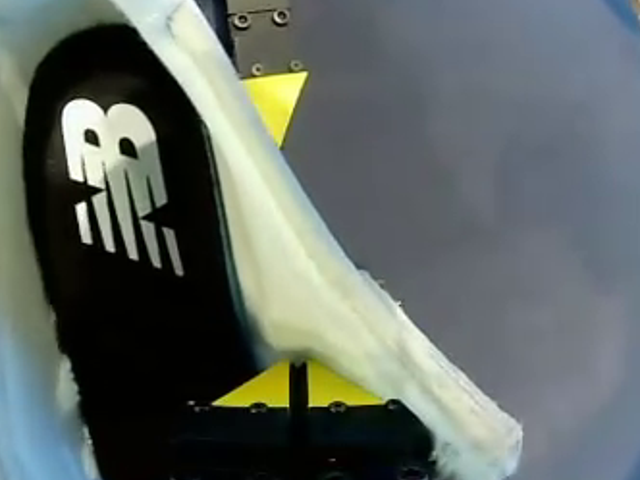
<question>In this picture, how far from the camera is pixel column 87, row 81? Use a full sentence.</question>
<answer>In this image, the depth of pixel column 87, row 81 is roughly 102 mm.</answer>
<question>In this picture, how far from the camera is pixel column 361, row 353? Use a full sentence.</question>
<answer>In this image, the depth of pixel column 361, row 353 is roughly 98 mm.</answer>
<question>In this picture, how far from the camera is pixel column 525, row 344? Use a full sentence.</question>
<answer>In this image, the depth of pixel column 525, row 344 is roughly 191 mm.</answer>
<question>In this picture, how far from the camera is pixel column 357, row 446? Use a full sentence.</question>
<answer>In this image, the depth of pixel column 357, row 446 is roughly 78 mm.</answer>
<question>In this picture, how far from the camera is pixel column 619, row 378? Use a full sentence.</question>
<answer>In this image, the depth of pixel column 619, row 378 is roughly 217 mm.</answer>
